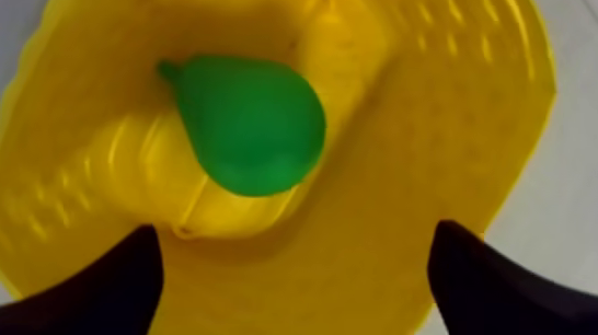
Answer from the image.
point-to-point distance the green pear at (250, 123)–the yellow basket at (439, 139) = 93 mm
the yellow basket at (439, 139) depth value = 202 mm
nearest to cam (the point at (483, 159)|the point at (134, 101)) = The point at (483, 159)
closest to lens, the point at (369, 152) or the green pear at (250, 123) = The green pear at (250, 123)
